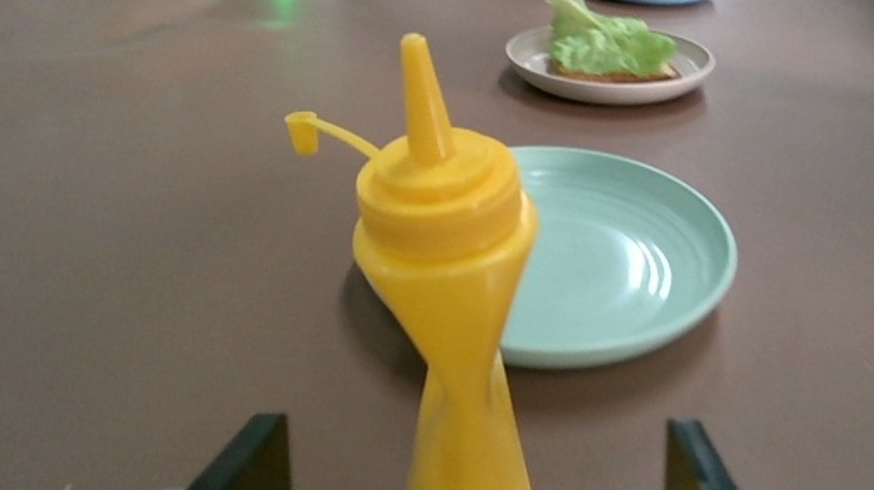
The yellow squeeze bottle located at (448, 224), left or right of the fingertips, and how much?
0.6 cm left
The mint-green plate located at (632, 262), left of the hand or right of it?
Right
what's the forward distance to the mint-green plate located at (632, 262) from the fingertips along the gripper's pointing direction
20.1 cm
